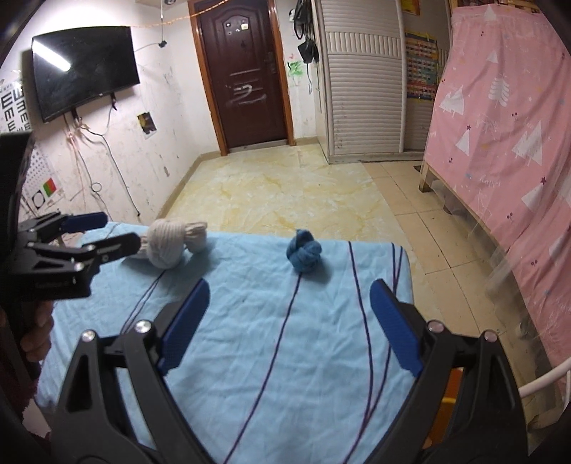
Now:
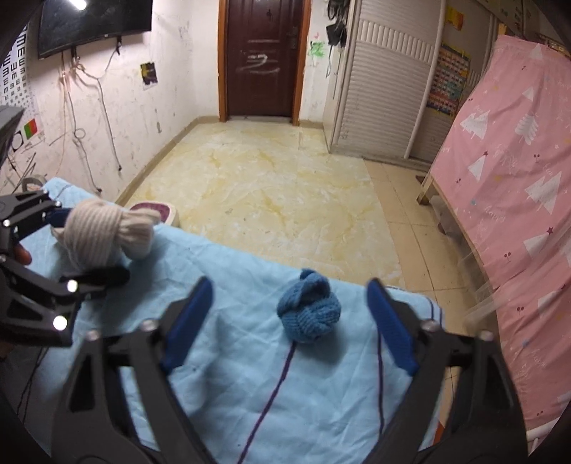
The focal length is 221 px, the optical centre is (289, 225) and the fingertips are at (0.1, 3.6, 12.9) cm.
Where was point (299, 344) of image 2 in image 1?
[302, 273]
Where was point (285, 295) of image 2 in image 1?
[289, 244]
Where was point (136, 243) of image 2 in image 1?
[198, 239]
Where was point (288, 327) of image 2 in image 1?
[294, 262]
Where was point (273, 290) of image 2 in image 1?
[284, 249]
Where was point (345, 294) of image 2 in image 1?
[328, 244]
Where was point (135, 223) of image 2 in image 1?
[195, 227]
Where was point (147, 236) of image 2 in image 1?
[204, 233]
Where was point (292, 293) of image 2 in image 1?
[292, 242]
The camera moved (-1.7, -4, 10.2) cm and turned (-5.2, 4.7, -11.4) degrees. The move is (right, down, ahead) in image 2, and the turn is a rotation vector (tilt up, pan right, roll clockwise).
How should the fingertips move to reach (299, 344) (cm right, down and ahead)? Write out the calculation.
Match in image 1: (302, 273)
Lens distortion: too large to triangulate
Depth by eye ≈ 11.4 cm
Right of the camera ≈ 0.6 cm
Down from the camera ≈ 6.9 cm
From the fingertips = (right, down, depth) − fingertips = (0.6, 6.9, 11.4) − (0.1, 3.6, 12.9) = (0.5, 3.3, -1.5) cm
If I closed now, would that point be between the fingertips? no
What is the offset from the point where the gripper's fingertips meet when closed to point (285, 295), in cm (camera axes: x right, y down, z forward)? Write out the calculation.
Match in image 1: (289, 244)
Lens distortion: small
With the camera's turn undone = (289, 244) rotated by (5.2, -4.7, 11.4) degrees = (269, 222)
Disparity in y = 222 − 295 = -73 px
Pixels from centre = 222 − 225 = -3 px
Depth = (focal length × move down − pixels from centre × move ahead) ÷ disparity = (221 × (-4) − (-3) × 10.2) ÷ (-73) = (-884 − (-30.6)) ÷ (-73) = -853.4 ÷ (-73) = 11.7 cm
Right of the camera ≈ -0.2 cm
Down from the camera ≈ 3.9 cm
From the fingertips = (right, down, depth) − fingertips = (-0.2, 3.9, 11.7) − (0.1, 3.6, 12.9) = (-0.3, 0.3, -1.2) cm
If I closed now, would that point be between the fingertips? yes
